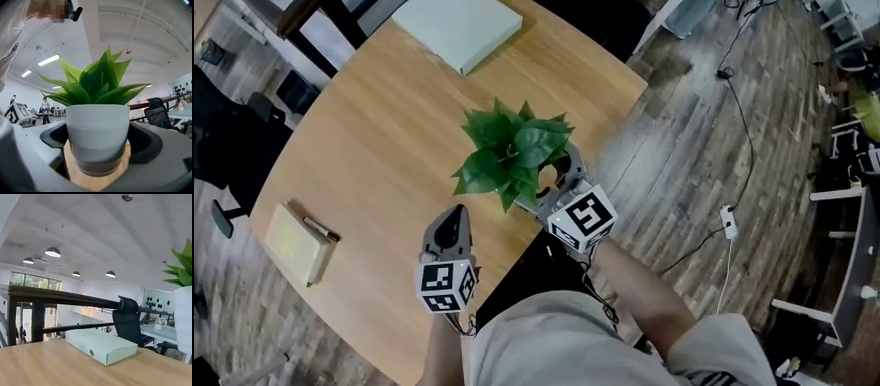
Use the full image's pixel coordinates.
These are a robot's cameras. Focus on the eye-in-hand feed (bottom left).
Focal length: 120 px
What is the depth value of pixel x=164, y=326?
1. 1.69 meters
2. 3.33 meters
1
Is pixel x=153, y=276 more remote from the camera than pixel x=129, y=330?
1. No
2. Yes
2
How far back from the lens is pixel x=119, y=276?
1. 4.28 meters
2. 6.63 meters
3. 10.26 meters
4. 15.88 meters
2
How far into the scene is pixel x=159, y=253, counting from the camera?
1. 2.49 meters
2. 4.93 meters
2
Is pixel x=119, y=316 nearer to the point the photo was taken from than pixel x=116, y=352?
1. No
2. Yes
1
